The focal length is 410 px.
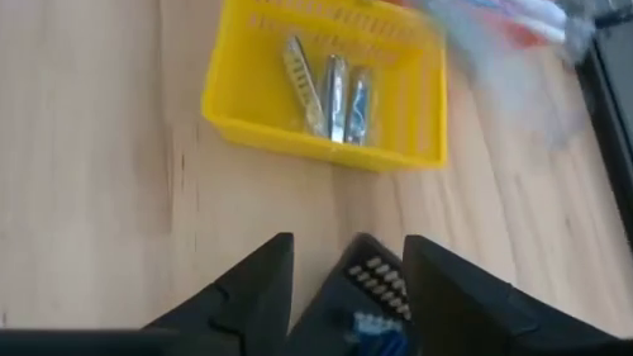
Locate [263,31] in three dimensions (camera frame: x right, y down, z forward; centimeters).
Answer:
(-3.9, -10.8, 30.3)

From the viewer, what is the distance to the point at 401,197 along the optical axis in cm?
31.0

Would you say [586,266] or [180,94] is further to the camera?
[586,266]

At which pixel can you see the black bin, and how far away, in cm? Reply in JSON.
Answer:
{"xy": [360, 284], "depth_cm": 27.1}

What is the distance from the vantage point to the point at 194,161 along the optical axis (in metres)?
0.271

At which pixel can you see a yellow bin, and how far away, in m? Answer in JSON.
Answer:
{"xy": [233, 107], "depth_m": 0.287}

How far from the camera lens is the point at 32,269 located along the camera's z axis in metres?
0.228

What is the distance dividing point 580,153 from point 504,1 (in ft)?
0.526

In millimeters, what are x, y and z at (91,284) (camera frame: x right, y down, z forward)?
(-129, 61, 235)

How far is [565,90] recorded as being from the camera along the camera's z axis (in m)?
0.395

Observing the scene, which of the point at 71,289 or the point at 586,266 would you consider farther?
the point at 586,266

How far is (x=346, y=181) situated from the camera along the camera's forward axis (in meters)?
0.300

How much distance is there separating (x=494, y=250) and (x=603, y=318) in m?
0.115

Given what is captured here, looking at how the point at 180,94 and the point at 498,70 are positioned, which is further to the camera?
the point at 498,70

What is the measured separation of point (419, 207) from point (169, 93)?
19.8 centimetres

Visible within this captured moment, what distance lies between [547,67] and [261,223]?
31.8cm

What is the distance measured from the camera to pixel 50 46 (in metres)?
0.263

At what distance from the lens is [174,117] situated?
0.275 meters

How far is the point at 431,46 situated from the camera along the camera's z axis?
30.0 cm
